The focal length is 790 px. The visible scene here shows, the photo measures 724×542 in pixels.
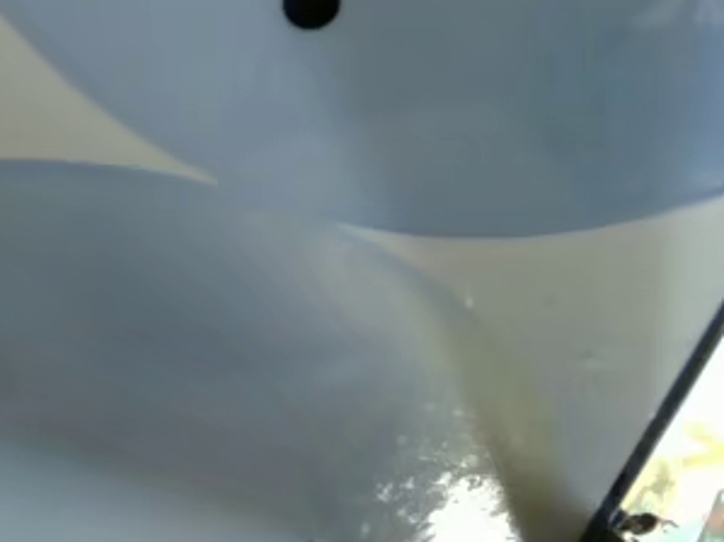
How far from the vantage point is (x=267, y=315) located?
0.228 feet

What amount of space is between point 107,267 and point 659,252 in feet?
0.15

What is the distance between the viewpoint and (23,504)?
3.12 inches

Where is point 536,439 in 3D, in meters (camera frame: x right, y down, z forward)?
(0.017, 0.017, 0.083)

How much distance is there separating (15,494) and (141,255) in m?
0.03

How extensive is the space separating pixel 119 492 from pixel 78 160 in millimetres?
40

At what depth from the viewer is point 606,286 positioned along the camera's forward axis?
73 millimetres

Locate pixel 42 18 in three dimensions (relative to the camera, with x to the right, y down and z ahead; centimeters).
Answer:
(-2.2, -1.7, 5.2)

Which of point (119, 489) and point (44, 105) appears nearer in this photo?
point (44, 105)

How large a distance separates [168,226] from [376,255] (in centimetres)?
1.8

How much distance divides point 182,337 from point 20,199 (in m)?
0.02

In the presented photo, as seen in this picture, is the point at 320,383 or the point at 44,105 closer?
the point at 44,105

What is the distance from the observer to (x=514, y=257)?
0.228 ft

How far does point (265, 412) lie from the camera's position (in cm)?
7.6

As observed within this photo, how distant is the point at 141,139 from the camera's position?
0.190 feet

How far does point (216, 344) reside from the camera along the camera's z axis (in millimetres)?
71

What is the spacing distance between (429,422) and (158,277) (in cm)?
3.2

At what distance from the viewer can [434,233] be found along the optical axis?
0.220ft

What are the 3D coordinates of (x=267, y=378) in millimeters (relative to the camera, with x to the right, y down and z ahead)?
(-9, 10, 74)

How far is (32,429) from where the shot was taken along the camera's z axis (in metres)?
0.07
